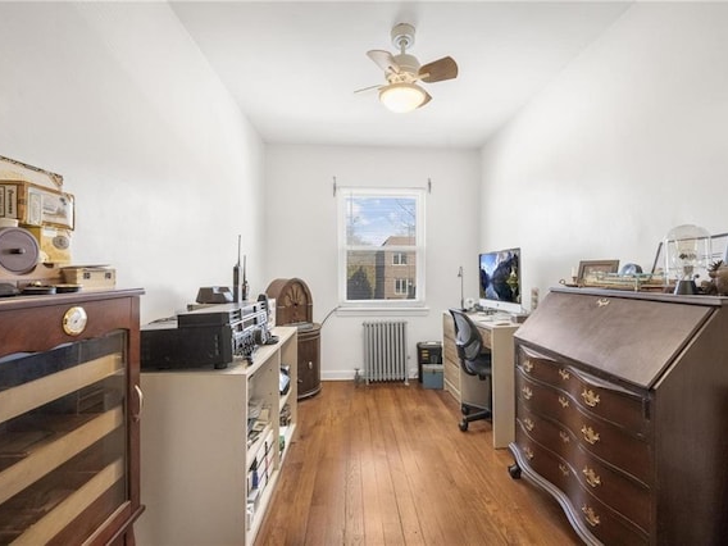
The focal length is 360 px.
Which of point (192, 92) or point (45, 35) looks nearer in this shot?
point (45, 35)

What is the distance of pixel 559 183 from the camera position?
8.87 feet

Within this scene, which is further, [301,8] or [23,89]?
[301,8]

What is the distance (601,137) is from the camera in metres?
2.24

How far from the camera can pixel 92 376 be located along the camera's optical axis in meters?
1.04

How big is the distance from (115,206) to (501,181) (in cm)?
337

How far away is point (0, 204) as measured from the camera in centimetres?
97

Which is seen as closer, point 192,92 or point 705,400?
point 705,400

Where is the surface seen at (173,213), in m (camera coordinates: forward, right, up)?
(2.08, -1.08, 0.34)

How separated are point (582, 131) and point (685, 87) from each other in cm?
74

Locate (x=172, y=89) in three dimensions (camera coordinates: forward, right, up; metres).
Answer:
(2.07, -1.08, 1.04)

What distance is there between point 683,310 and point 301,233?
3545 mm

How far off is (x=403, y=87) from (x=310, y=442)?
2519 mm

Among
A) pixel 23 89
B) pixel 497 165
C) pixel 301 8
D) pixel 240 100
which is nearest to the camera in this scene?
pixel 23 89

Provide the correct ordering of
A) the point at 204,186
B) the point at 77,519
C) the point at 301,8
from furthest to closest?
the point at 204,186
the point at 301,8
the point at 77,519

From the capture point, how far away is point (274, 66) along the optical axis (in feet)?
8.52

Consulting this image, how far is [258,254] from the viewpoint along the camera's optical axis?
3.86m

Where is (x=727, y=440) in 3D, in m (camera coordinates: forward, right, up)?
(1.19, 1.24, -0.57)

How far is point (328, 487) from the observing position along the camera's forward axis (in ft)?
6.92

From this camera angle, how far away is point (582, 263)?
231 centimetres

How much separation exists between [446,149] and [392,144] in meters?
0.68

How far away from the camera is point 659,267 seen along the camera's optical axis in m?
1.80

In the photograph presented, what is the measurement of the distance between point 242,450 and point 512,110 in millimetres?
3421
